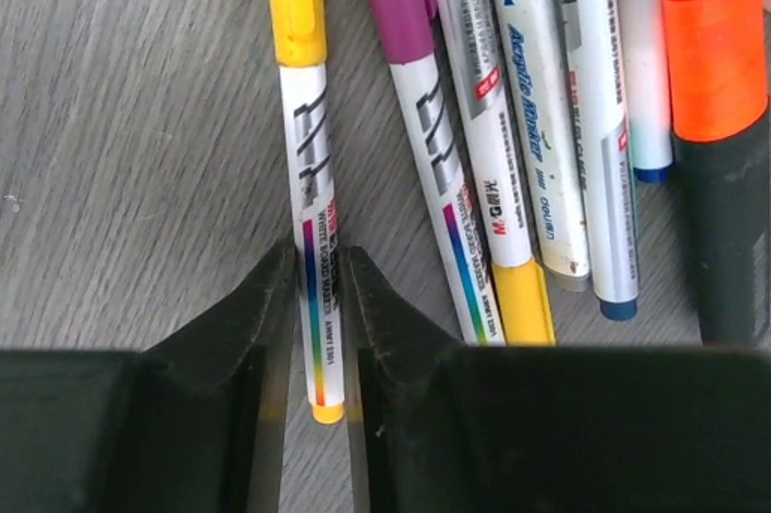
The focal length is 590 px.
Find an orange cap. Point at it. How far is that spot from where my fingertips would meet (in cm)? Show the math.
Where the fingertips would meet: pixel (315, 256), depth ≈ 14.9 cm
Orange cap: pixel (713, 11), depth ≈ 11.8 cm
Forward = object depth - fingertip depth = 11.8 - 14.9 = -3.1 cm
Right of the fingertips ≈ 8.1 cm
Down from the fingertips ≈ -5.3 cm
Straight-line distance = √(forward² + right² + down²) = √((-3.1)² + 8.1² + (-5.3)²) = 10.2 cm
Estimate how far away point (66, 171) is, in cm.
13.7
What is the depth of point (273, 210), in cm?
14.6
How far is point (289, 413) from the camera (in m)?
0.173
